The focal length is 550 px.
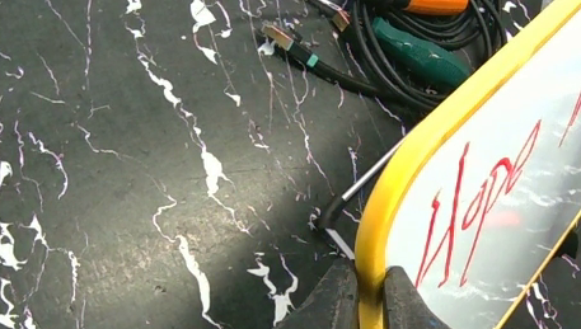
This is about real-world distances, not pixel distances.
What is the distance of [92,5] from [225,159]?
0.404 ft

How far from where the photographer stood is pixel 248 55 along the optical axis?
39.2 cm

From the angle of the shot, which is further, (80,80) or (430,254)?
(80,80)

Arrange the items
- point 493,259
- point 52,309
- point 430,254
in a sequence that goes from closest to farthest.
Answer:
point 430,254 < point 493,259 < point 52,309

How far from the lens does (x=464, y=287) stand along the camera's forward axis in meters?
0.216

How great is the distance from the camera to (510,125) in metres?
0.157

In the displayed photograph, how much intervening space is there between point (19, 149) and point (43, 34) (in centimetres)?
7.1

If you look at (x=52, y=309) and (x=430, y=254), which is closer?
(x=430, y=254)

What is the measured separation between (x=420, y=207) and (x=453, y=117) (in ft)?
0.084

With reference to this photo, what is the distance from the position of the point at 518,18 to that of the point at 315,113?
0.781 ft

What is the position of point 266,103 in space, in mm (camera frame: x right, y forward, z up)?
(-15, 386, 41)

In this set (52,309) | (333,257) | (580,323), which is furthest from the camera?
(580,323)

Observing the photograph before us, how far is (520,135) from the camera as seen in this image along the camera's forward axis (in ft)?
0.561

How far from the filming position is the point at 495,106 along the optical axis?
0.138m

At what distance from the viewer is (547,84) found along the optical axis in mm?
166

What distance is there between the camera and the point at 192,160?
35.8cm

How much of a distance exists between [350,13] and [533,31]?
0.287m

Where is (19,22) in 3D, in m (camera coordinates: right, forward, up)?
(-0.154, 0.350, 0.081)

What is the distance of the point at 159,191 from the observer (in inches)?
13.62

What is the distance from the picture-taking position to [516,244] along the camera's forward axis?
9.74 inches

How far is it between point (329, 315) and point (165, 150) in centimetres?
27.2

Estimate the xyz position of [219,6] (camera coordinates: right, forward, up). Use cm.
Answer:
(-4.6, 39.6, 10.7)

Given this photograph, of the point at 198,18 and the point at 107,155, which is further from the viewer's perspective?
the point at 198,18
